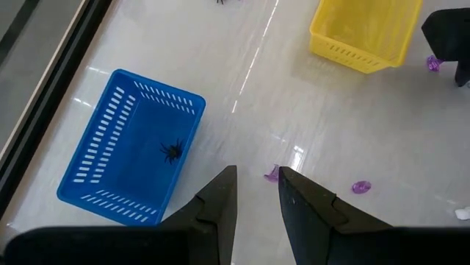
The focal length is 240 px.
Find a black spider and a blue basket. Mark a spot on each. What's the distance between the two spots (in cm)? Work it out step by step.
Black spider: pixel (173, 151), depth ≈ 30.6 cm
Blue basket: pixel (120, 179), depth ≈ 30.0 cm
Offset across the image ≈ 7.6 cm
Depth offset = 30.6 - 30.0 = 0.6 cm
Distance = √(offset across the image² + depth offset²) = √(7.6² + 0.6²) = 7.6 cm
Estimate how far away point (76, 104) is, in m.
0.322
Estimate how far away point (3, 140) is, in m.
1.159
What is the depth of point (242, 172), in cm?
30.6
